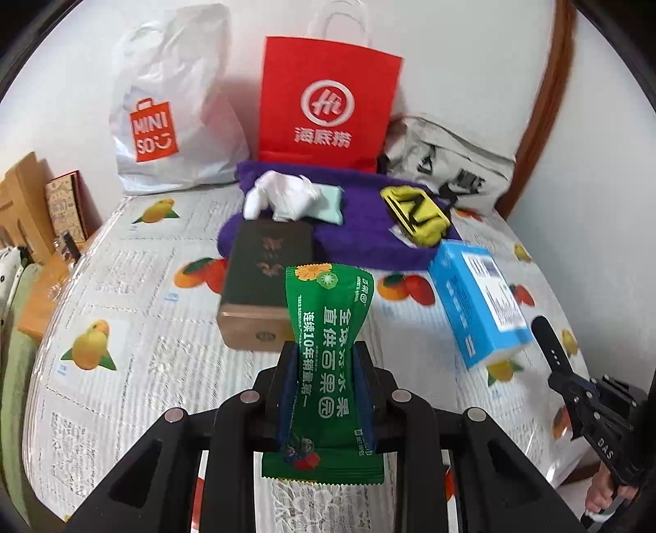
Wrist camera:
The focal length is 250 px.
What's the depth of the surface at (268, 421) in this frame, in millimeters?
67 millimeters from the camera.
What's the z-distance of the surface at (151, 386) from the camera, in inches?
7.0 inches, roughly.
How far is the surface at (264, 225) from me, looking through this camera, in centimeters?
The camera is 24.8 centimeters from the surface at (264, 225).
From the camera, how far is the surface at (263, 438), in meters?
Around 0.061 meters.
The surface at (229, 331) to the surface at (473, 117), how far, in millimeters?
Around 710 millimeters.
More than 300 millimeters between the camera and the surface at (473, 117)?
Yes
